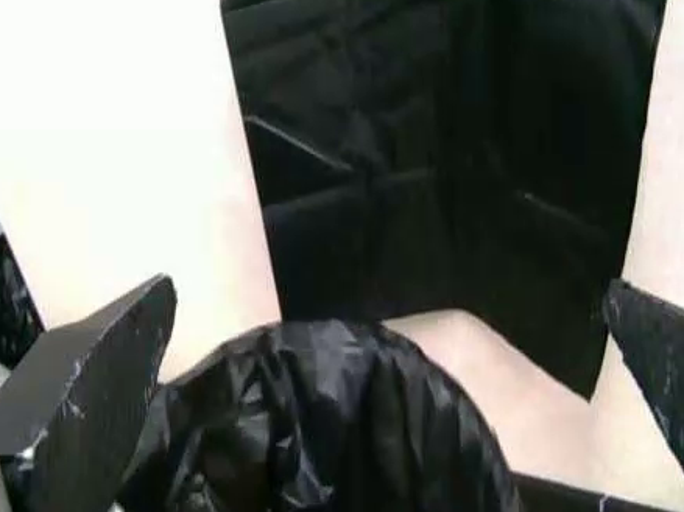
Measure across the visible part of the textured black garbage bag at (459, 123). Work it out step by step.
Physical size ≈ 27.6 cm
Edge pixels: (238, 89), (640, 151)
Size in pixels = √((640 - 238)² + (151 - 89)²) = 407 px
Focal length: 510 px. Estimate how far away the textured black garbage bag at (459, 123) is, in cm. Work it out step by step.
Depth = focal length · physical size / size in pixels = 510 · 27.6 / 407 = 34.6 cm
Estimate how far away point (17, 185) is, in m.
0.645
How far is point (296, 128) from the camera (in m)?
0.404
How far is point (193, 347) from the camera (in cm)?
66.2
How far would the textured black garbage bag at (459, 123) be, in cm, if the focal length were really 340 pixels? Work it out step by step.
Depth = focal length · physical size / size in pixels = 340 · 27.6 / 407 = 23.1 cm
